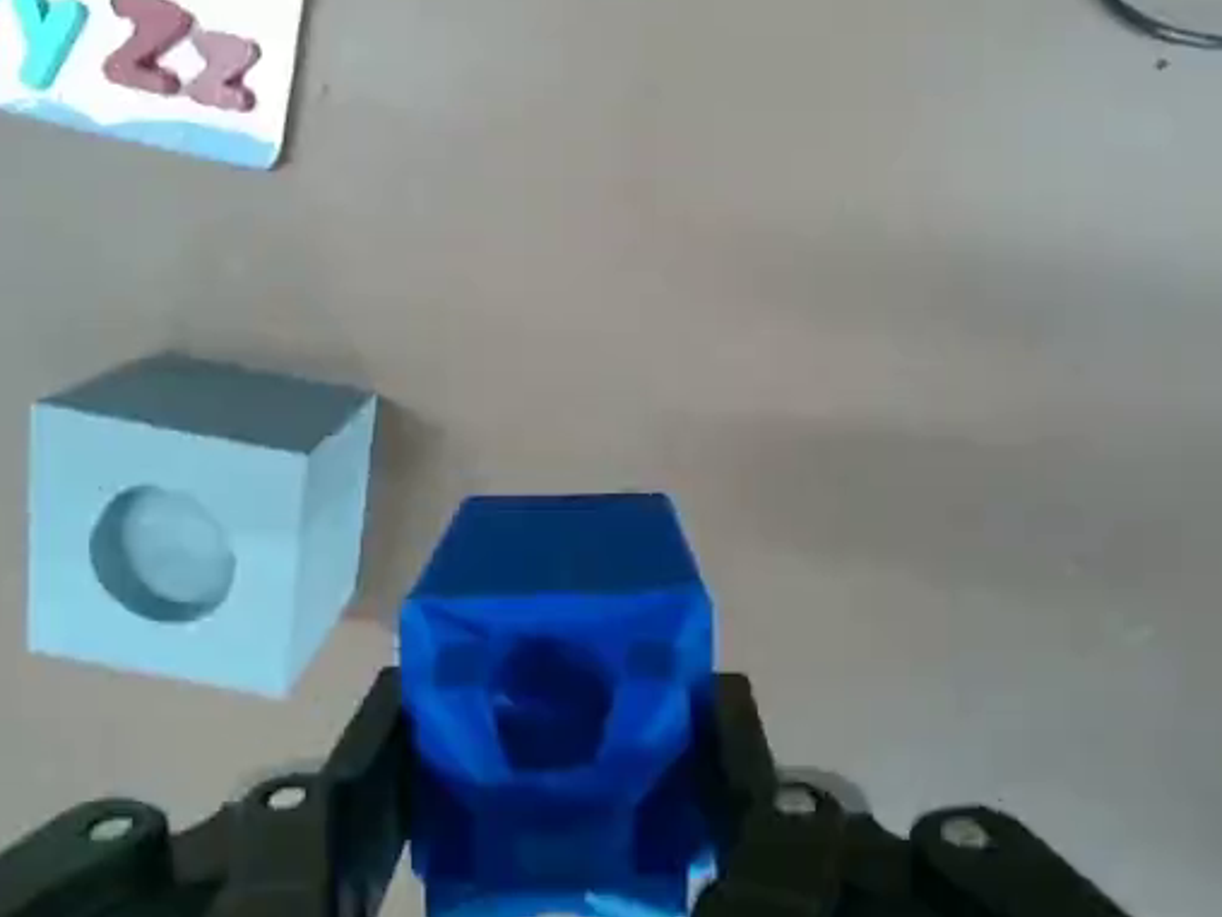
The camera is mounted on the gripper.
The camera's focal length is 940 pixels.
The camera sees the block at (198,487) at a depth of 29.9cm.
The camera sees the blue toy at (556,631) at a depth of 13.7cm.
Edge to edge, the block at (198,487) spans 11.5cm.
For the blue toy at (556,631), the width is 3.9cm.
